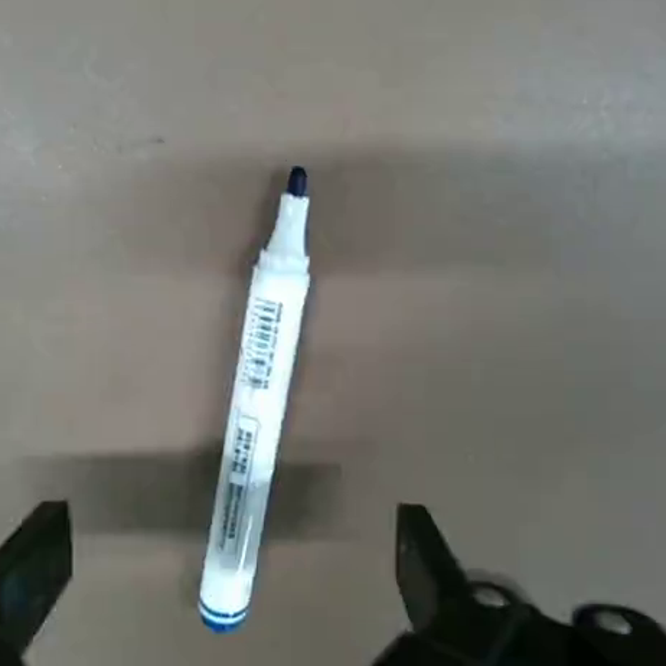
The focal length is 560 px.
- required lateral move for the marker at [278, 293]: right
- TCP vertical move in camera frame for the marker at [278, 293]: up
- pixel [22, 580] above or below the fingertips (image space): below
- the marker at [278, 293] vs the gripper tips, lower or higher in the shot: higher
